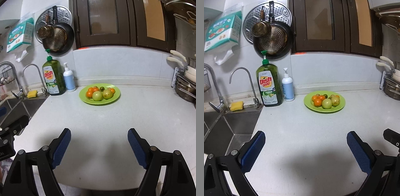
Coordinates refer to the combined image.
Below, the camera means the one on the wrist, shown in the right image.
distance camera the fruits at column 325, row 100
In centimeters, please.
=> 45.4 cm.
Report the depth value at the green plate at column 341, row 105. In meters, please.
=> 0.466 m.
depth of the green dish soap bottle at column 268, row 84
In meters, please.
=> 0.465 m.
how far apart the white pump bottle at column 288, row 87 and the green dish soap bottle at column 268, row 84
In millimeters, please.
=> 106 mm.
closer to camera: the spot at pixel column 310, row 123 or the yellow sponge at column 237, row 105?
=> The spot at pixel column 310, row 123.
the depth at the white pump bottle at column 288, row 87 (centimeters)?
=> 51.9 cm.
